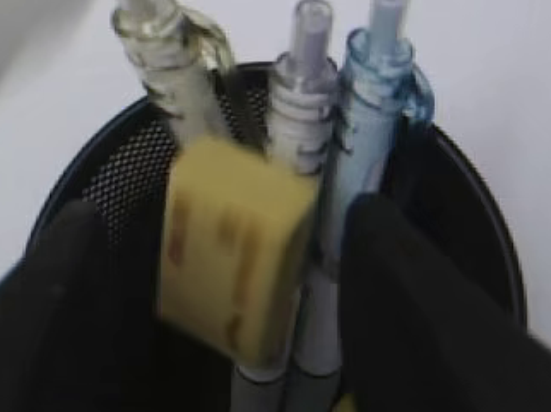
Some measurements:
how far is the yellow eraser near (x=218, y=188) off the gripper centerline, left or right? Left by 0.1 centimetres.
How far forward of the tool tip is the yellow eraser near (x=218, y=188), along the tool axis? 0.8 centimetres.
